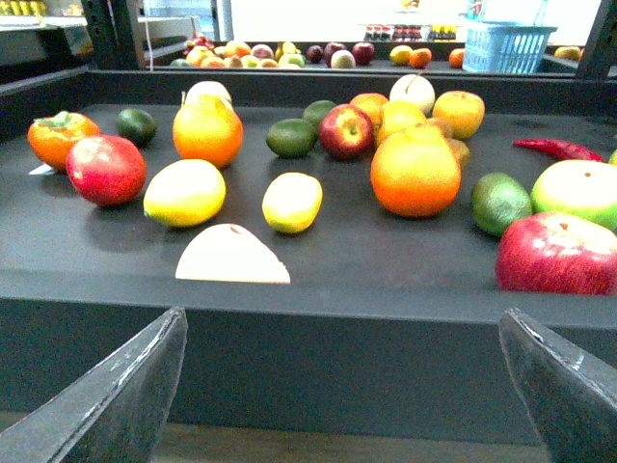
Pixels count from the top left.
The lateral offset of the smooth yellow lemon located at (291, 202) from the gripper fingertips is 2.6 cm left.
Measured along the approach axis, the fingertips are short of the smooth yellow lemon located at (291, 202) by 27.2 cm.
